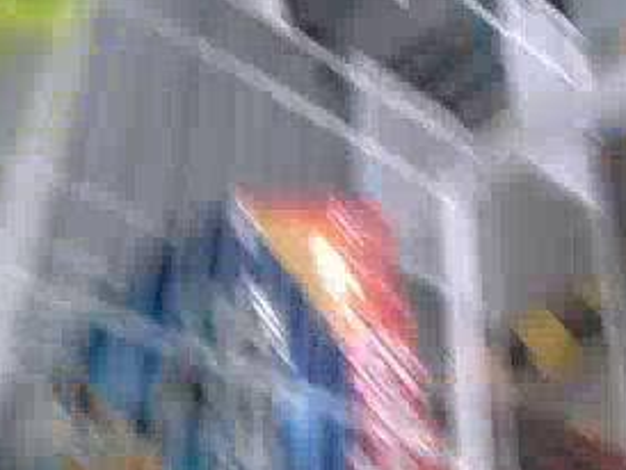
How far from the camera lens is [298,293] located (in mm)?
463

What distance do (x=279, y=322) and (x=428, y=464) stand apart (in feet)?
0.338

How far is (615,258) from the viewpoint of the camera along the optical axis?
3.724 feet

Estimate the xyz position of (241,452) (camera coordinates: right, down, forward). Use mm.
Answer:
(-34, 104, 425)

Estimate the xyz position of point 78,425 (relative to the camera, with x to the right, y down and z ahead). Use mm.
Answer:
(-123, 101, 472)

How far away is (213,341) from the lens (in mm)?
451

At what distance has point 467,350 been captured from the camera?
19.49 inches

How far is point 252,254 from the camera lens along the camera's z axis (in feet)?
1.542

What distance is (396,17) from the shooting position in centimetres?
248.2

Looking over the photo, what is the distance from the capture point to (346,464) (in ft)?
1.402

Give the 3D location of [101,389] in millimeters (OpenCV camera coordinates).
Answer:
(-113, 83, 479)

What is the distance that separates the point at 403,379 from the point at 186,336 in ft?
0.373

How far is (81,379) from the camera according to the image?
0.491 m

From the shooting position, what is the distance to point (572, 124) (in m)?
0.499
